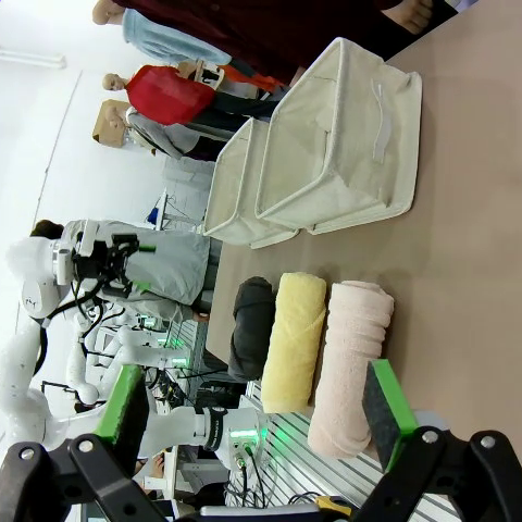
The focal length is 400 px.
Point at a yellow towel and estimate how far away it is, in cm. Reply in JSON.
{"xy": [295, 343], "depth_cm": 58.8}
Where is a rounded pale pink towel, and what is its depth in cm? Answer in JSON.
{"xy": [360, 305], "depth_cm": 44.9}
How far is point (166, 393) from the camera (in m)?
2.439
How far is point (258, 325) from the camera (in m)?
0.773
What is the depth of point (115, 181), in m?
4.737
